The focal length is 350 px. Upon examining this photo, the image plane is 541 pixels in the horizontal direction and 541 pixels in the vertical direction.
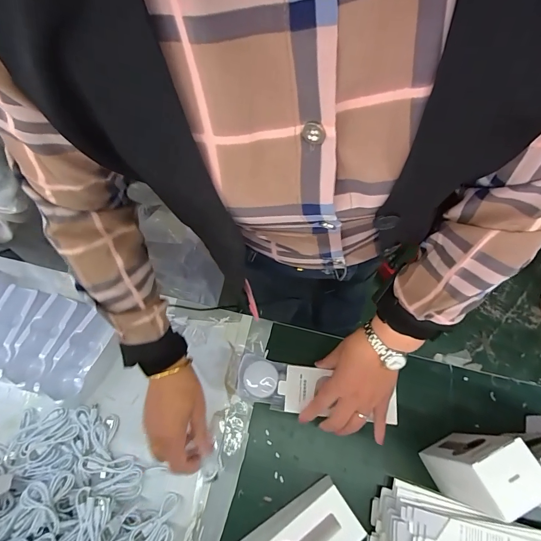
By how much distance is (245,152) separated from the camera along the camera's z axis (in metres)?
0.193

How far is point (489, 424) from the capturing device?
0.562m

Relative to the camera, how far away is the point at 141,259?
0.414 m

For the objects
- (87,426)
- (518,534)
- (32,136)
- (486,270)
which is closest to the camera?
(32,136)

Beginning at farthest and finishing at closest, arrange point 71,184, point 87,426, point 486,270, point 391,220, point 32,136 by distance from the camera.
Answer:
point 87,426, point 486,270, point 71,184, point 32,136, point 391,220

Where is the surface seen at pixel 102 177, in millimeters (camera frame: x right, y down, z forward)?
(-149, -83, 298)

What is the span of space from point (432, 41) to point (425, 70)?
12mm

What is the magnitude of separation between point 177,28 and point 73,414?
61.5 centimetres

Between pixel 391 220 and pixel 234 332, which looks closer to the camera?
pixel 391 220

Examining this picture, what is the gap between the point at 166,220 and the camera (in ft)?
3.136

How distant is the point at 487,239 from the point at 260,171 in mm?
232

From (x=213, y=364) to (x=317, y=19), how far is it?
1.795 feet

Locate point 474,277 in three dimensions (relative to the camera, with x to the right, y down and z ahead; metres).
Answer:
(0.194, 0.006, 0.334)

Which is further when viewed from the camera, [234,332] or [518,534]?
[234,332]

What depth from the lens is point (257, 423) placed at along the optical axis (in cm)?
56.7

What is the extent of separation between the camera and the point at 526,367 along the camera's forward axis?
1.291 m

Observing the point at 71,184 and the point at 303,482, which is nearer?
the point at 71,184

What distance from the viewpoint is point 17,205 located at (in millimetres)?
704

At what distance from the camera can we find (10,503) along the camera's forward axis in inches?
19.91

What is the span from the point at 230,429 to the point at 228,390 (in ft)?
0.190

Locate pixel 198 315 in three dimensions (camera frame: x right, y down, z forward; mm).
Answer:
(-134, 82, 635)

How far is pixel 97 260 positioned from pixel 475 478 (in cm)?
48.1

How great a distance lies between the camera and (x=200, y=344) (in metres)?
0.616
